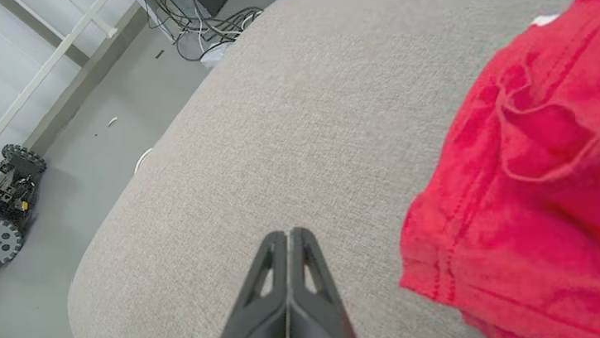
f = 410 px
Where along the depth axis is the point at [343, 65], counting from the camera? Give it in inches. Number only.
13.7
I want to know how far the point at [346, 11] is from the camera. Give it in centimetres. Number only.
41.3
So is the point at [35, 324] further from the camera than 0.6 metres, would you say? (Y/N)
Y
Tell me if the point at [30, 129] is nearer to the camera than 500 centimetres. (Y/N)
Y
